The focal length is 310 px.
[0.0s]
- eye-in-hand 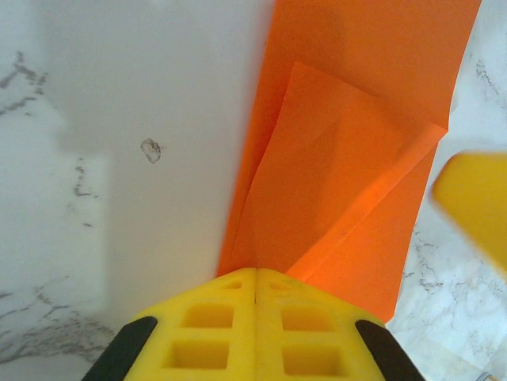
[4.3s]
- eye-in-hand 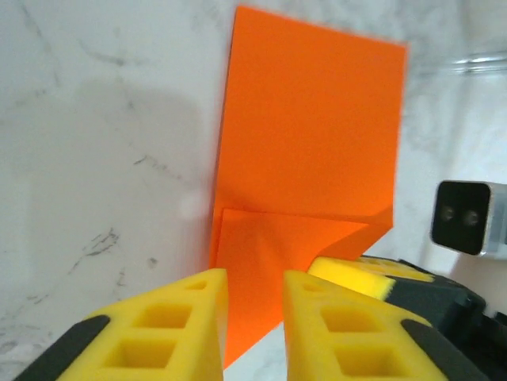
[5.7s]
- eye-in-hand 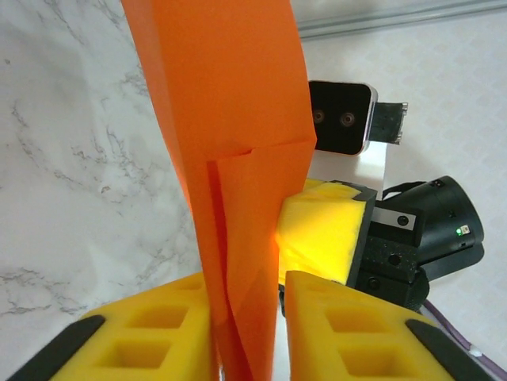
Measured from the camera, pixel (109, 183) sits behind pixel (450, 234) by 8.0cm.
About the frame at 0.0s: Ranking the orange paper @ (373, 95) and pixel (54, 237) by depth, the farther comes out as the orange paper @ (373, 95).
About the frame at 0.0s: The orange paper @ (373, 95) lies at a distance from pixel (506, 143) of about 12.8cm.
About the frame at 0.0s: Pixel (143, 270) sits 7.3cm from the camera.
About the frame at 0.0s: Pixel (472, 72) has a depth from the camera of 13.4cm.
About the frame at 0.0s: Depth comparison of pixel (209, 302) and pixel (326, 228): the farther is pixel (326, 228).
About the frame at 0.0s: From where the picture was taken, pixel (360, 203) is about 11.2cm away.
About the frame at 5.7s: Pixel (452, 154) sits 66.5cm from the camera.
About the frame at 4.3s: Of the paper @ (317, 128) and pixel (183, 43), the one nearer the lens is pixel (183, 43).
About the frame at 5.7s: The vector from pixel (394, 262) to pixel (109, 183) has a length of 26.1cm.
